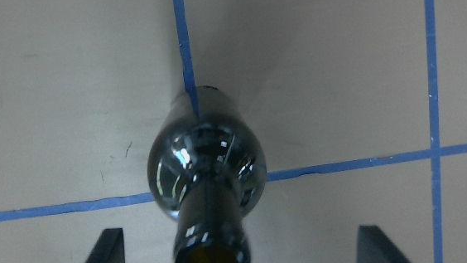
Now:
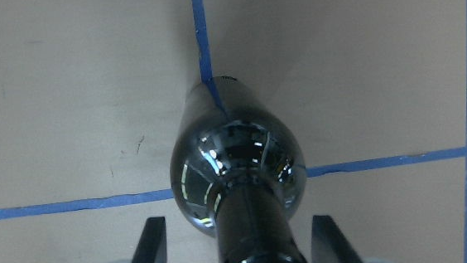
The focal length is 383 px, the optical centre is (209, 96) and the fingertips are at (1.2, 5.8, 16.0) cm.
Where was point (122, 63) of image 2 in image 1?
[112, 74]
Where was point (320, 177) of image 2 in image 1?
[295, 178]
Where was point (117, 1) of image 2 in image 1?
[108, 18]
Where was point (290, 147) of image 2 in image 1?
[252, 147]
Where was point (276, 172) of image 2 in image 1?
[238, 169]
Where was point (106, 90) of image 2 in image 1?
[96, 99]
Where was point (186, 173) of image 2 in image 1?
[160, 170]
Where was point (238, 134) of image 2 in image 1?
[206, 136]
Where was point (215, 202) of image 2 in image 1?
[181, 193]
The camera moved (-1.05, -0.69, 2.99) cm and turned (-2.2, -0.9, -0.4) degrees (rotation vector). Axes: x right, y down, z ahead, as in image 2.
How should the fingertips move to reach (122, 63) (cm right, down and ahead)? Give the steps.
Same point in image 1: (112, 74)
Lens distortion: small
Corrected for the turn = (112, 74) rotated by (2.2, 0.9, 0.4) degrees = (118, 59)
Parallax in x = 118 − 122 = -4 px, too small to triangulate
Depth ≈ 33.8 cm
Right of the camera = (x − centre x) × depth ÷ focal length = (122 − 209) × 33.8 ÷ 383 = -7.7 cm
Down from the camera = (y − centre y) × depth ÷ focal length = (63 − 96) × 33.8 ÷ 383 = -2.9 cm
From the fingertips = (right, down, depth) − fingertips = (-7.7, -2.9, 33.8) − (1.2, 5.8, 16.0) = (-8.9, -8.7, 17.8) cm
Would closing now pinch that exact spot? no
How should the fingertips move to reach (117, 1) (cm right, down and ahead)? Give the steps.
Same point in image 1: (108, 18)
Lens distortion: small
Corrected for the turn = (108, 18) rotated by (2.2, 0.9, 0.4) degrees = (114, 2)
Parallax in x = 114 − 117 = -3 px, too small to triangulate
Depth ≈ 32.7 cm
Right of the camera = (x − centre x) × depth ÷ focal length = (117 − 209) × 32.7 ÷ 383 = -7.9 cm
Down from the camera = (y − centre y) × depth ÷ focal length = (1 − 96) × 32.7 ÷ 383 = -8.1 cm
From the fingertips = (right, down, depth) − fingertips = (-7.9, -8.1, 32.7) − (1.2, 5.8, 16.0) = (-9.1, -13.9, 16.7) cm
Would closing now pinch that exact spot? no
